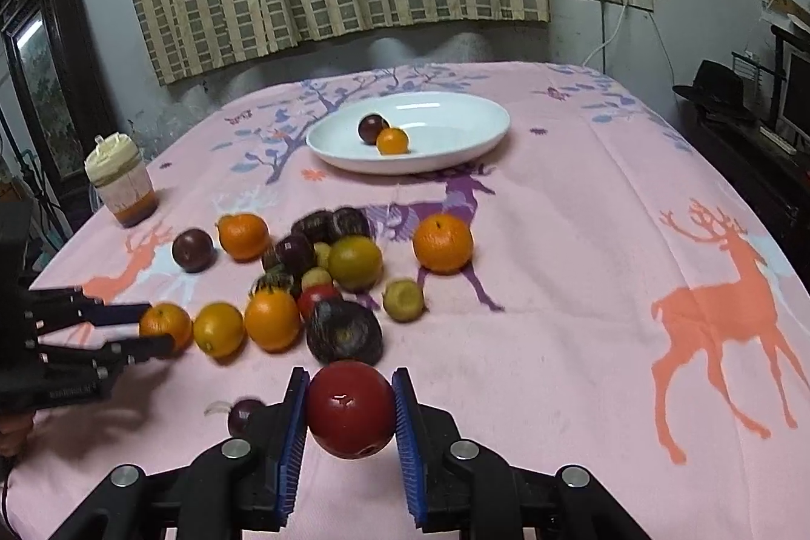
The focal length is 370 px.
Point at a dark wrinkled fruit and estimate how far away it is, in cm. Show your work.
Position in the image: (343, 330)
Endpoints: (306, 331), (381, 333)
Apparent size = sqrt((381 - 306)^2 + (333 - 331)^2) = 75 px
True size: about 4.3 cm
Distance = focal length * true size / apparent size = 370 * 4.3 / 75 = 21.2 cm
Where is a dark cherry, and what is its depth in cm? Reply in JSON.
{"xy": [371, 125], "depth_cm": 42.9}
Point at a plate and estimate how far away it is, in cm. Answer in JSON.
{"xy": [448, 128], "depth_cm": 45.5}
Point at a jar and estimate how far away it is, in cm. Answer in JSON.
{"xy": [114, 166], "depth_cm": 39.9}
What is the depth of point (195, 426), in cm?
20.9
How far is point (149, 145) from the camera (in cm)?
134.8
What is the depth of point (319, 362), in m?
0.220
